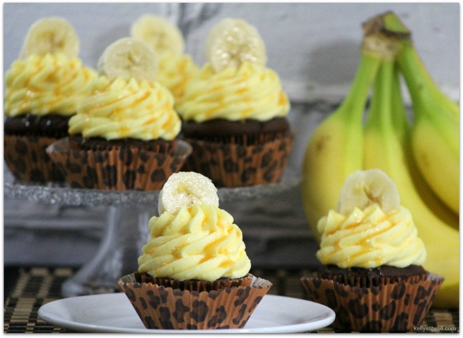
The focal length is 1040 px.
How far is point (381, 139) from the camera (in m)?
0.713
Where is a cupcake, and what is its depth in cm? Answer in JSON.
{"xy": [236, 111], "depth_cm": 67.9}
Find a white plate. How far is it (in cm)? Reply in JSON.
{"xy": [131, 322], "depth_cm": 58.1}
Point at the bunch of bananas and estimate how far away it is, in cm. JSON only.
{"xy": [394, 146], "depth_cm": 70.9}
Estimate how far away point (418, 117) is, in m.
0.712
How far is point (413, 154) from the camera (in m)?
0.713
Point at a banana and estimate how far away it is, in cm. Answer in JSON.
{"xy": [410, 198], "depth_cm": 69.2}
